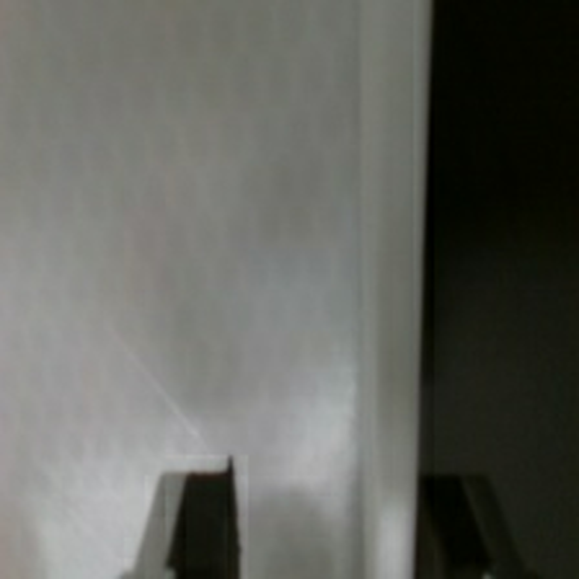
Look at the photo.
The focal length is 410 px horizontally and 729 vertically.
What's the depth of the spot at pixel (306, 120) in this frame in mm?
About 86 millimetres.
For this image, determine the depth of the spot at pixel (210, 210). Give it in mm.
About 92 millimetres.
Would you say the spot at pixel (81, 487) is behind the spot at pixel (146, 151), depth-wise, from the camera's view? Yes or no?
Yes.
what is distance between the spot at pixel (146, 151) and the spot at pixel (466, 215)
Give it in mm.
About 71 millimetres.
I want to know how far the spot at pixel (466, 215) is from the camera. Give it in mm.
About 90 millimetres.
